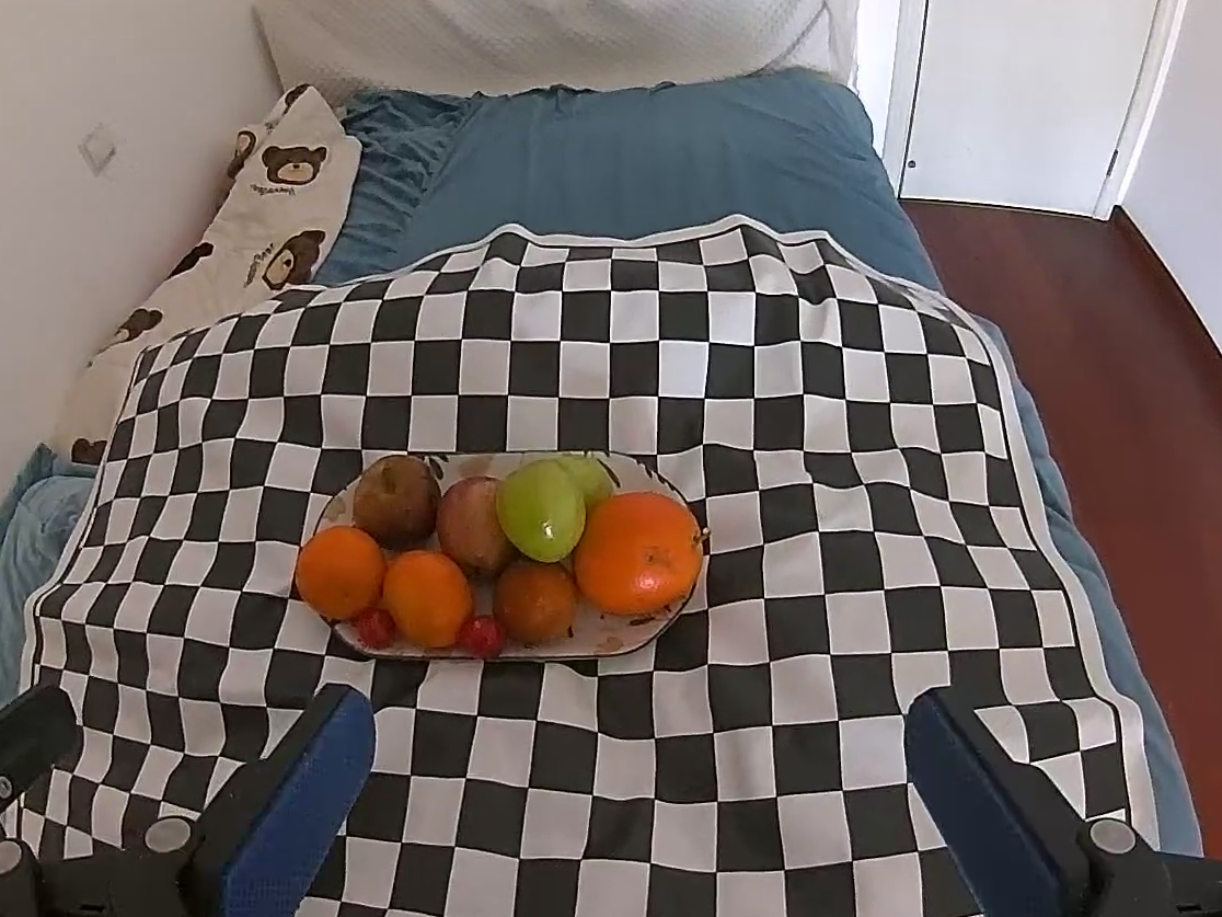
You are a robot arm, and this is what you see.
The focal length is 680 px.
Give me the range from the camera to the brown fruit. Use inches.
16.0 in
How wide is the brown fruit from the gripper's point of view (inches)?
2.1 in
